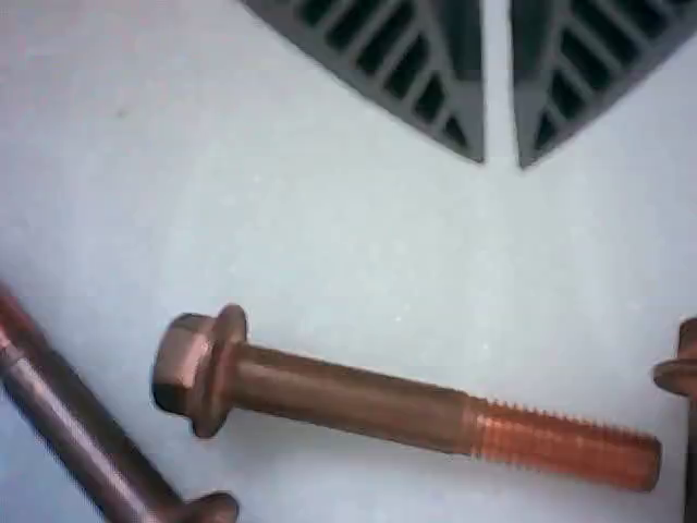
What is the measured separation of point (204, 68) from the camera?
0.14 meters

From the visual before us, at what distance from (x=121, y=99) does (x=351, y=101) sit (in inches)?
2.64

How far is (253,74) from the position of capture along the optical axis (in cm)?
14.4

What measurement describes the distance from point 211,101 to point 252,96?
0.01 meters

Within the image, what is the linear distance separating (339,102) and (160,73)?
5.2 centimetres

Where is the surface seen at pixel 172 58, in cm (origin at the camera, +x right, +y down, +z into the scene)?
(-4.7, -5.6, 14.2)

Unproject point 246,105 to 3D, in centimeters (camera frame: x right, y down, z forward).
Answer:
(-2.6, -4.4, 14.6)

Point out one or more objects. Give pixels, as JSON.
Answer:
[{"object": "brown bolt", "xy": [382, 398]}, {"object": "white sheet", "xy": [328, 217]}]

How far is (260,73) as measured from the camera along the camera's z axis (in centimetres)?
14.4

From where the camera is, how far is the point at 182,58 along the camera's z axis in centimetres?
14.3

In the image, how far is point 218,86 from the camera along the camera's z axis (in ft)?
0.47

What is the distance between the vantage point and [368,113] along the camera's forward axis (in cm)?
14.7

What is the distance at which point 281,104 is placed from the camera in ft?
0.48

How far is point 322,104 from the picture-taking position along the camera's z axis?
0.15 m

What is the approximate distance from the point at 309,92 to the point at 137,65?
0.05 metres
